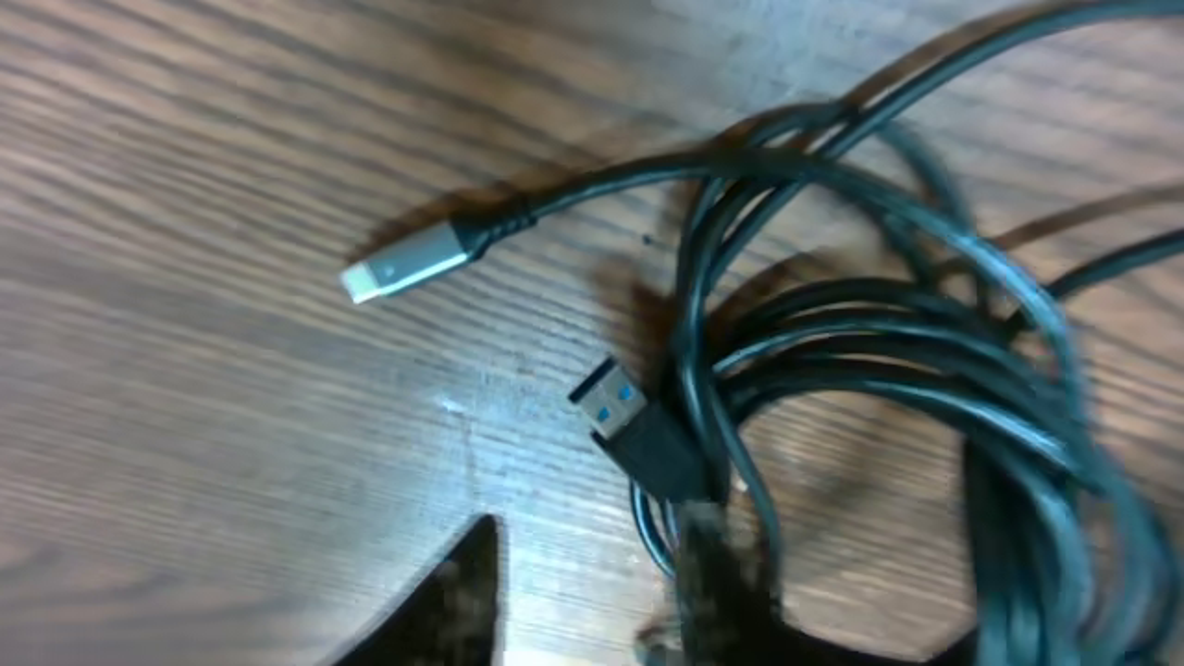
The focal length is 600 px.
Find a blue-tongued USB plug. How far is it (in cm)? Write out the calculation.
Position in the image: (622, 411)
Edges: (585, 378), (705, 498)
Apparent span = sqrt((705 - 585)**2 + (498 - 378)**2) = 170 px
Real span ~ 4.0 cm
Distance from the camera = focal length * real span / apparent span = 600 * 4.0 / 170 = 14.1 cm
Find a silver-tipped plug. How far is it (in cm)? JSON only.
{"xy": [400, 274], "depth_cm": 12.5}
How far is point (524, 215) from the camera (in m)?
0.123
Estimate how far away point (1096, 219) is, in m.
0.128
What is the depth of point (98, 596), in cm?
17.6
